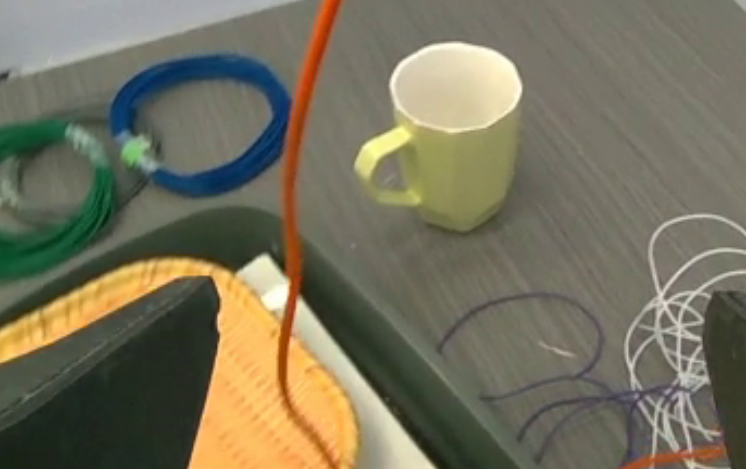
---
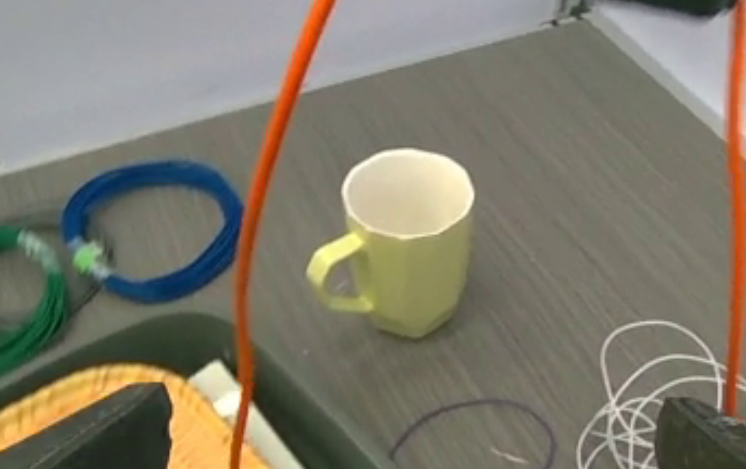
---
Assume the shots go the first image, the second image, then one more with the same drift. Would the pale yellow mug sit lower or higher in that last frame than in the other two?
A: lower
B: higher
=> A
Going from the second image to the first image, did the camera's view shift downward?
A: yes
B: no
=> A
